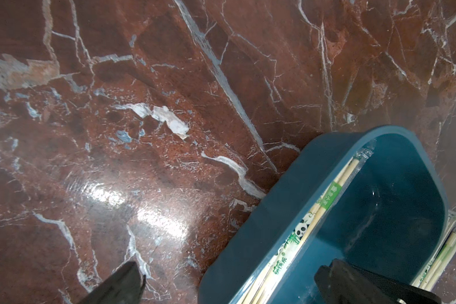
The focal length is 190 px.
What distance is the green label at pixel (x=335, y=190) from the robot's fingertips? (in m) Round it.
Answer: 0.15 meters
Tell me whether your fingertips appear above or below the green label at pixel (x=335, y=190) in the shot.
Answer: below
